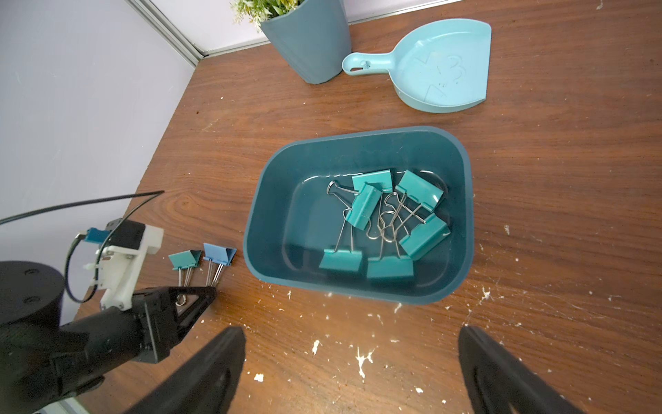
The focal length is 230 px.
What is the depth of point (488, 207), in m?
0.260
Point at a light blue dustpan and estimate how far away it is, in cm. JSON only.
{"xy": [435, 65], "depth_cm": 34.2}
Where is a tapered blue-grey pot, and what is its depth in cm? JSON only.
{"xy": [309, 33], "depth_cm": 33.2}
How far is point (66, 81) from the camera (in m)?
0.474
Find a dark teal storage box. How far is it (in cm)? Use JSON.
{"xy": [295, 217], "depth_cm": 34.4}
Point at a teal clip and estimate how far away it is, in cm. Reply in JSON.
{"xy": [428, 233], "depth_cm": 25.9}
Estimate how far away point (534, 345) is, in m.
0.208
